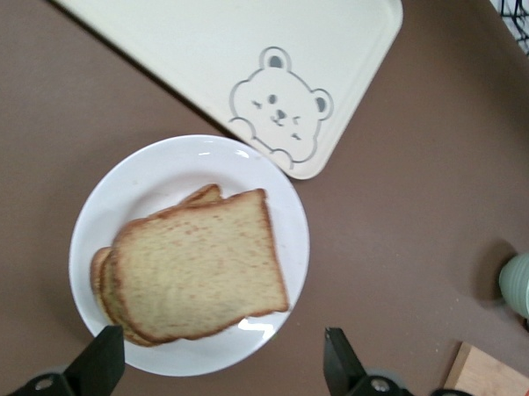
Question: Could you estimate how far the round white plate at (x=155, y=176) is from the fingertips of the gripper in mm?
Answer: Approximately 186 mm.

Question: Could you estimate how far the tray at (x=231, y=45) is from the fingertips of the gripper in mm?
Answer: Approximately 292 mm.

Question: Could you estimate how far the plain light-brown wholemeal bread slice at (x=197, y=268) is from the fingertips of the gripper in mm?
Answer: Approximately 130 mm.

